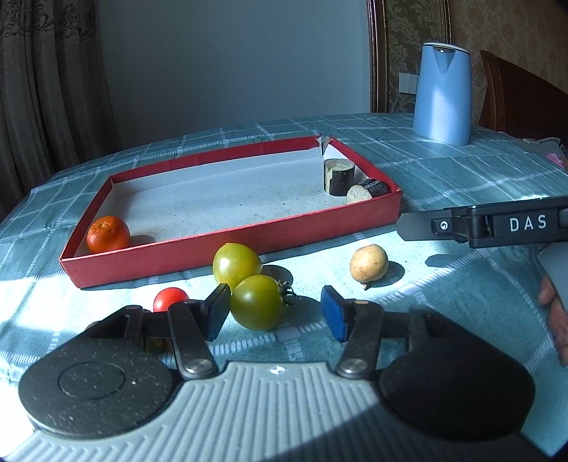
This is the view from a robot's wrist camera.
Along the camera's viewing axis, the stalk at pixel <287, 291> is 0.152 metres out.
Along the camera's viewing axis, the checked teal tablecloth at pixel <443, 171> is 0.338 metres out.
Along the camera's viewing axis, the orange mandarin at pixel <108, 235> is 0.200 metres out.
Along the camera's viewing axis, the white floor at pixel <222, 201> is 0.291 metres out.
